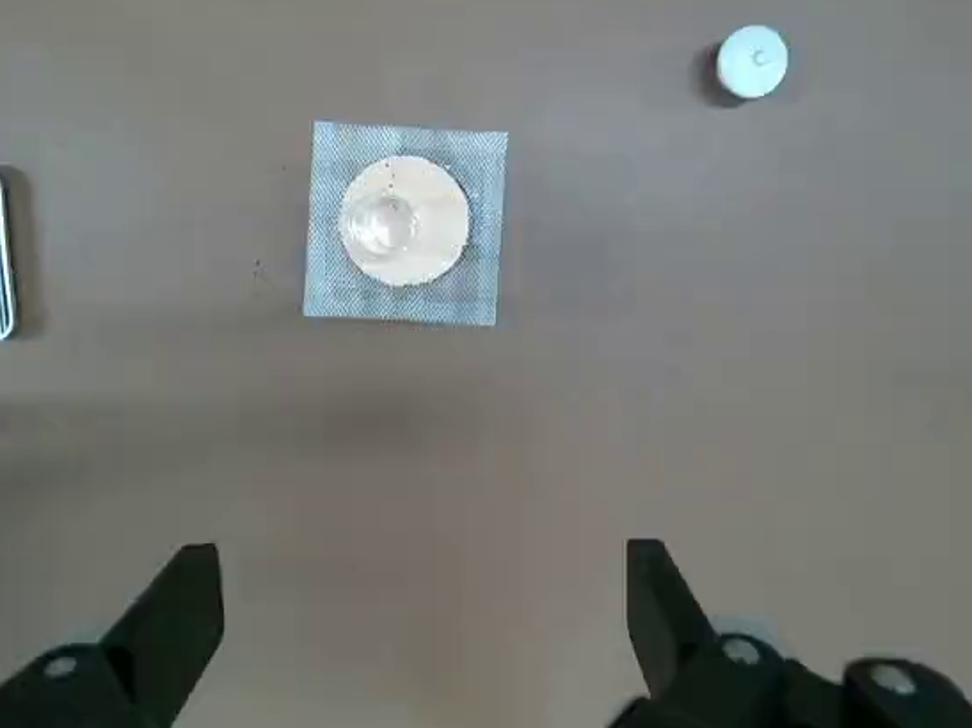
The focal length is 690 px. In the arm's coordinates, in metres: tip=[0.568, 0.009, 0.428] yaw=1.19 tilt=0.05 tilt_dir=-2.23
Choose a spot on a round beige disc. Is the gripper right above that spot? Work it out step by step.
Round beige disc: pixel (404, 217)
Where the gripper would land: (481, 317)
Offset right in the image ≈ -0.045 m
Offset up in the image ≈ 0.081 m
Image right, in the arm's axes = (cos(yaw), sin(yaw)) = (cos(1.19), sin(1.19)) = (0.372, 0.928)
Image up, in the arm's axes = (-sin(yaw), cos(yaw)) = (-0.928, 0.372)
Move = offset right × image right + offset up × image up = -0.045 × (0.372, 0.928) + 0.081 × (-0.928, 0.372) = (-0.092, -0.012) m
Goal = tip + move = (0.568, 0.009) + (-0.092, -0.012) = (0.476, -0.003) m
Length of the move = √((-0.092)² + (-0.012)²) = 0.093 m
Lined up (within 0.02 m)? 0.093 ≥ 0.02, so no
